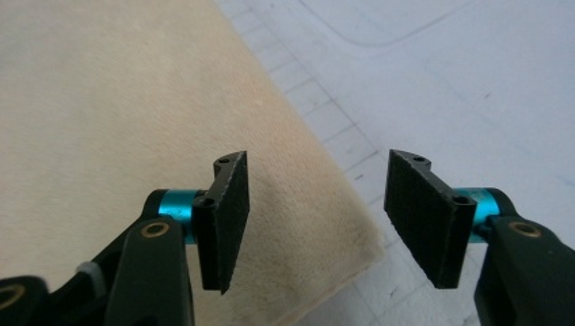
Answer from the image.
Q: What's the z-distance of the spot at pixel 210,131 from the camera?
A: Roughly 16.2 cm
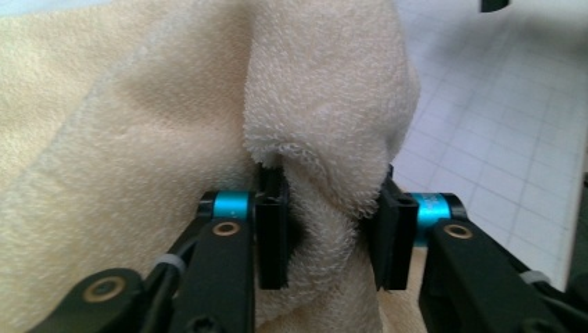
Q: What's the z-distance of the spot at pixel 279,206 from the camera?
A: Roughly 7.6 cm
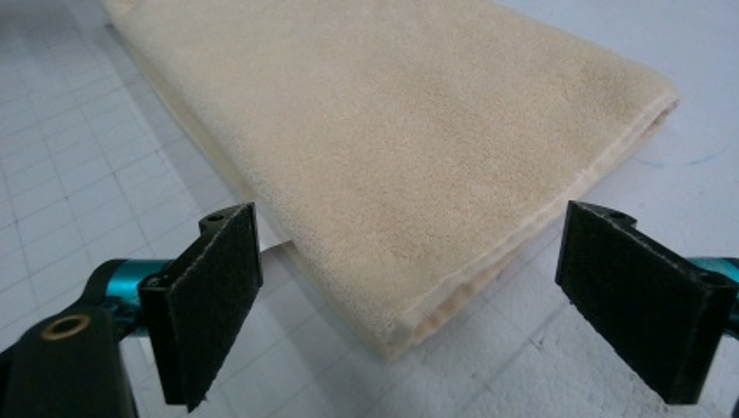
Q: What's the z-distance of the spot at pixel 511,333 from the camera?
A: Roughly 13.8 cm
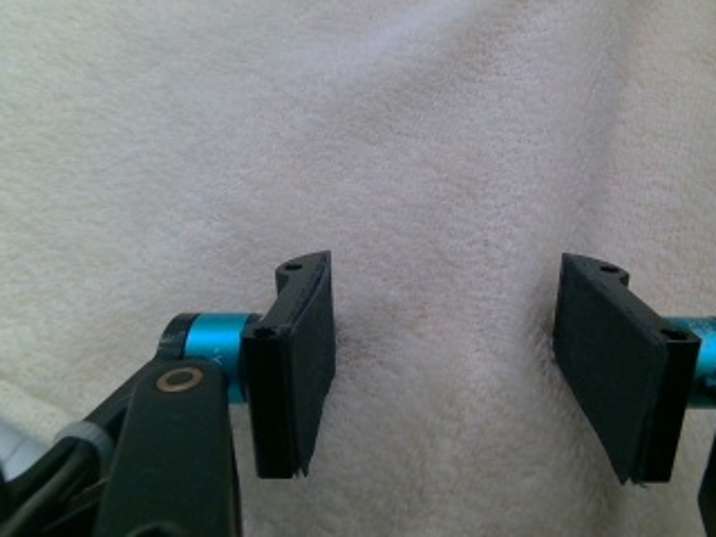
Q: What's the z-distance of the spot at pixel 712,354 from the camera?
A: Roughly 7.1 cm
